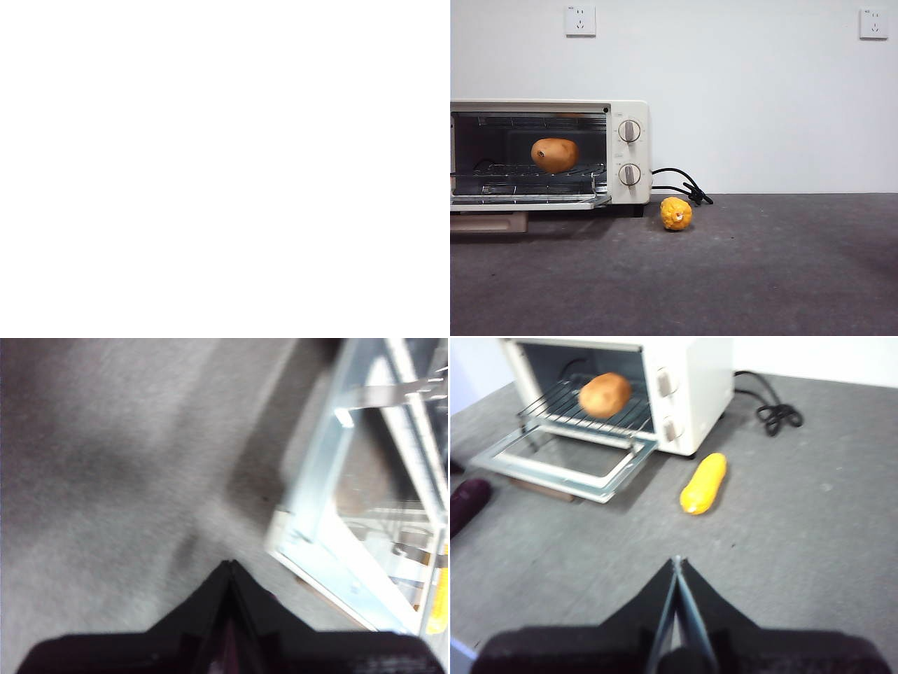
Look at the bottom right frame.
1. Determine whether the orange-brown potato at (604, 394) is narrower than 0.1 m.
Yes.
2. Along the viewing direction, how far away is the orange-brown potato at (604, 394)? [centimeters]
49.7 cm.
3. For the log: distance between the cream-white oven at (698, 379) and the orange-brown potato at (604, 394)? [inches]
5.8 in.
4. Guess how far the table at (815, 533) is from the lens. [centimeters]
42.6 cm.
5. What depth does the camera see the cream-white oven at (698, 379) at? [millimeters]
472 mm.
